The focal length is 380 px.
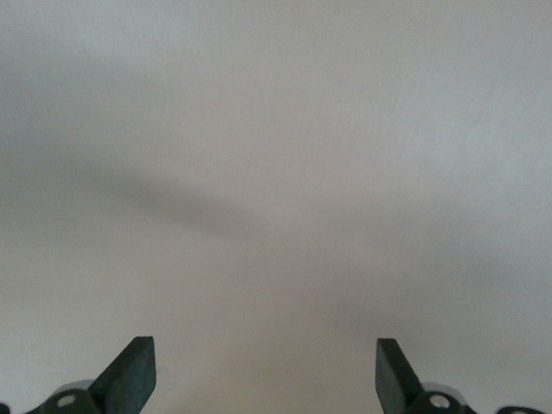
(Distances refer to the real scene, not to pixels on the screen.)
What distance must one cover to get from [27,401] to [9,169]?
22.9 centimetres

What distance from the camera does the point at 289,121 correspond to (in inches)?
11.81

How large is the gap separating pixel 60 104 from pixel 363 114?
0.776 feet

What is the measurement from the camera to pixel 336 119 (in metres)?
0.299

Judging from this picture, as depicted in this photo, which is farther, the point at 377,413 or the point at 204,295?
the point at 377,413

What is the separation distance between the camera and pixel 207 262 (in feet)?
1.082

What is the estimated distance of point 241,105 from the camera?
29.7 centimetres

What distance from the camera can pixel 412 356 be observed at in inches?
13.90

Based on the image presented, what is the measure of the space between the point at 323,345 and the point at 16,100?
329 millimetres

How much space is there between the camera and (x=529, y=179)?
30.9 centimetres

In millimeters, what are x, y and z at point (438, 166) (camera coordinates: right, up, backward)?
(135, 34, -307)

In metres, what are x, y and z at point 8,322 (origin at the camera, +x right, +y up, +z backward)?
(-0.244, -0.105, -0.346)

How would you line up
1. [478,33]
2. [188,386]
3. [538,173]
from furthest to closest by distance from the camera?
[188,386]
[538,173]
[478,33]

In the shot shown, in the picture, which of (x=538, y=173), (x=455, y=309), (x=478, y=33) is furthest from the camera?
(x=455, y=309)

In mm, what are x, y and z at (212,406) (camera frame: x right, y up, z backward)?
(-63, -199, -369)

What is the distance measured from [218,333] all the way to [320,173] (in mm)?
175

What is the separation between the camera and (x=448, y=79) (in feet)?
0.952

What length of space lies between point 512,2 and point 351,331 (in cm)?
29.7

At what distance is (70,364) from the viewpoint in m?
0.356

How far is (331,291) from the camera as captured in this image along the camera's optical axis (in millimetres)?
336

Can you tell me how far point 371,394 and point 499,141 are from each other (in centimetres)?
26.4

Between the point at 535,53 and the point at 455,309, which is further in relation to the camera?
the point at 455,309
